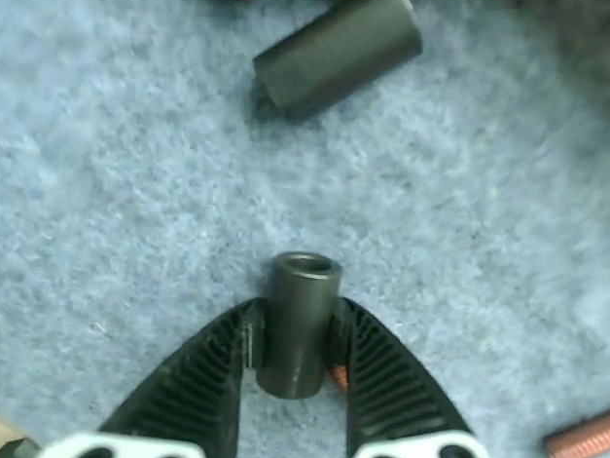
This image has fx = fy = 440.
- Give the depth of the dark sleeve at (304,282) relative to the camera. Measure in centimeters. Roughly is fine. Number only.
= 10
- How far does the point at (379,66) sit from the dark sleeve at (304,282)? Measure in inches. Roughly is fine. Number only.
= 2
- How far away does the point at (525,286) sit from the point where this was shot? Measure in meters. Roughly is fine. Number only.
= 0.11
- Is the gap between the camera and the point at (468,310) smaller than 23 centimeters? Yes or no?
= yes
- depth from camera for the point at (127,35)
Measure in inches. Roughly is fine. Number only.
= 4
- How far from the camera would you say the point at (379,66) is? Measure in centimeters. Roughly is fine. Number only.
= 9
